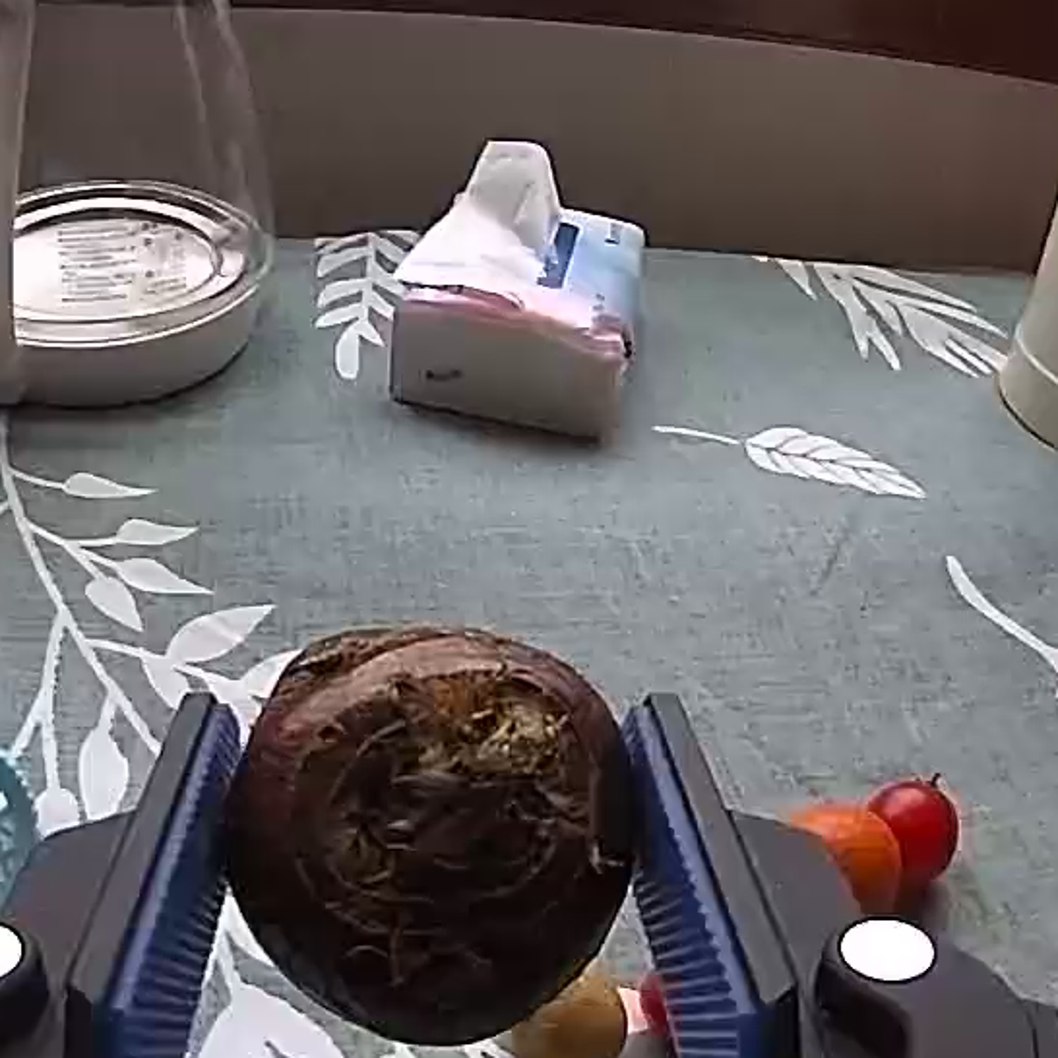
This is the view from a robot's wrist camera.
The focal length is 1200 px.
1. If the two objects were slid sideways until they lined up along the camera's line of sight, which would block the other from view, the dark brown rough fruit at column 429, row 809 or the tissue pack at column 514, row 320?
[a] the tissue pack
[b] the dark brown rough fruit
b
2. To photograph it on a seamless paper sweep, which of the tissue pack or the dark brown rough fruit at column 429, row 809 would need the shorter sheet?
[a] the dark brown rough fruit
[b] the tissue pack
a
3. Rebuilding this photo as paper cutout layers, should the dark brown rough fruit at column 429, row 809 be placed in front of the tissue pack?
[a] no
[b] yes
b
4. Which of the dark brown rough fruit at column 429, row 809 or the tissue pack sits with a smaller gap to the image's upper border?
[a] the dark brown rough fruit
[b] the tissue pack
b
5. If you need the shorter item, which of the dark brown rough fruit at column 429, row 809 or the tissue pack should you not choose?
[a] the tissue pack
[b] the dark brown rough fruit
a
